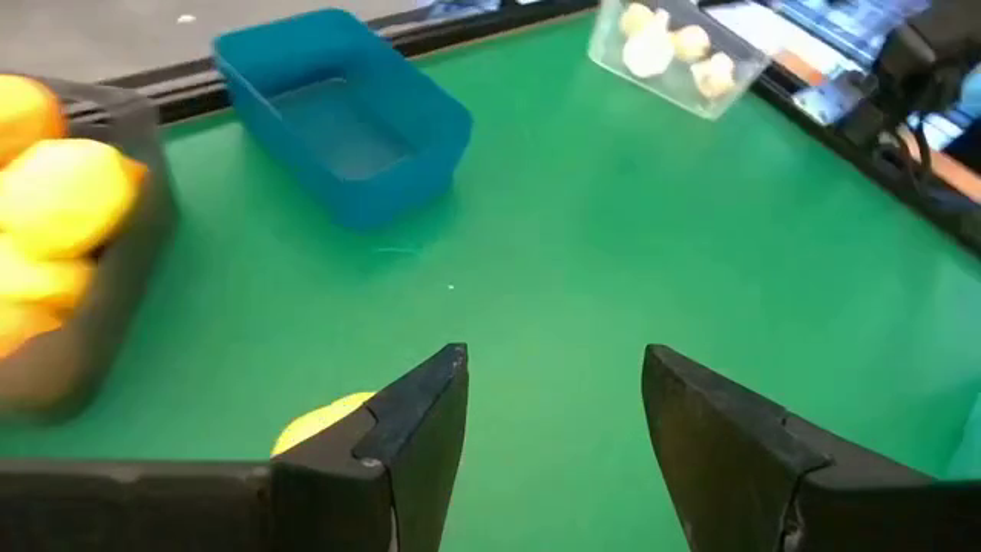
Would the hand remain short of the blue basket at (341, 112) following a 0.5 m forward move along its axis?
no
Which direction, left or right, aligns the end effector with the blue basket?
Pretty sure it's left.
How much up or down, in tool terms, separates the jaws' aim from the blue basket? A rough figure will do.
You need 0.05 m up.
